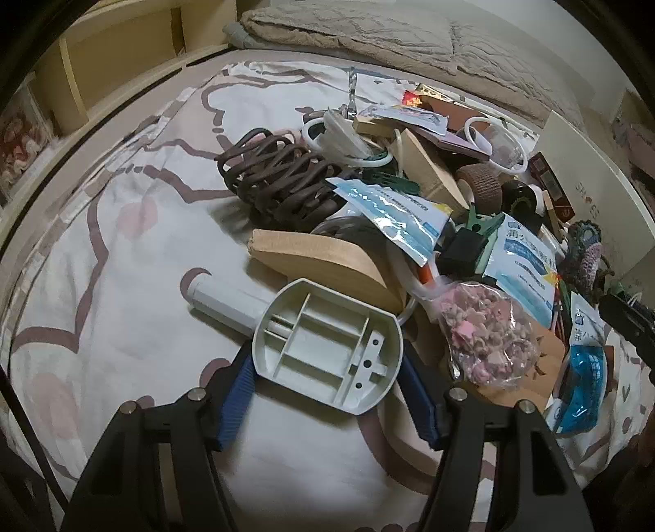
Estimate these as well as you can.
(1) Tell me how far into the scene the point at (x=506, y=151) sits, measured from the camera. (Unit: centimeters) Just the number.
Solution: 18.3
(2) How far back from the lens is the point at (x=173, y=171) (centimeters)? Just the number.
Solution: 17.7
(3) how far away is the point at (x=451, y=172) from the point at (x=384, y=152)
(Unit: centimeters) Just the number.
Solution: 6.2
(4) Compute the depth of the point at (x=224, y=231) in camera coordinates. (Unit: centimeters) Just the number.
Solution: 15.7
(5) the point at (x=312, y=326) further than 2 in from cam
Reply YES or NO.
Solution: YES
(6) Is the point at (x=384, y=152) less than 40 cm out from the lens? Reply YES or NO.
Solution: YES
